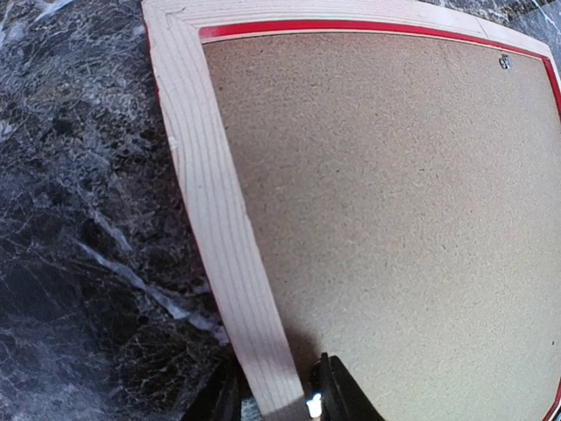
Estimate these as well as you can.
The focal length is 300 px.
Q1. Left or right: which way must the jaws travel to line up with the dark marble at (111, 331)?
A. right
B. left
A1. B

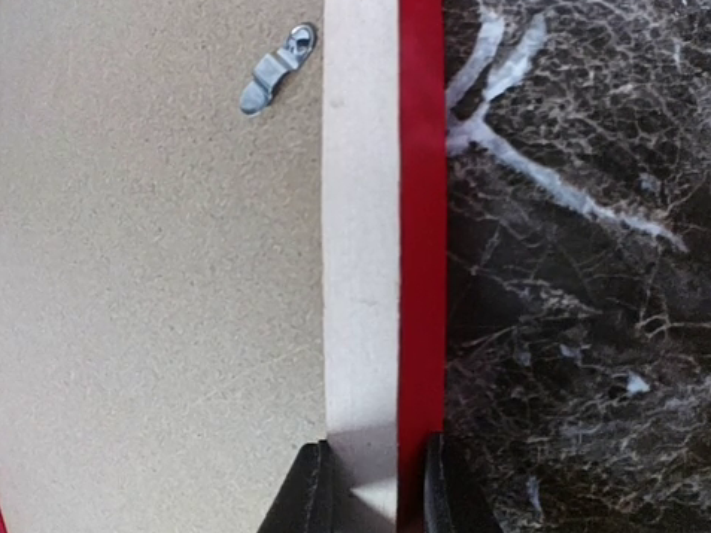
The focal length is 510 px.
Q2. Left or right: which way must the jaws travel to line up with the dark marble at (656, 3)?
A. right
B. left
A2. A

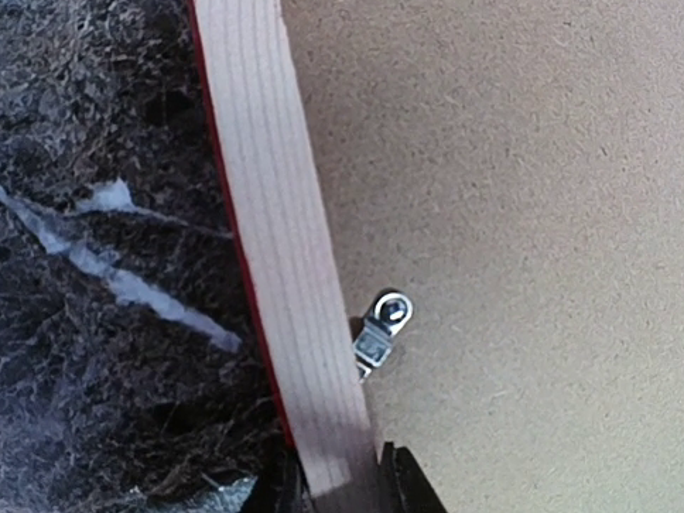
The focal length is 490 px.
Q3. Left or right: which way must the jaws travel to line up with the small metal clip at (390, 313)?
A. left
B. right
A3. B

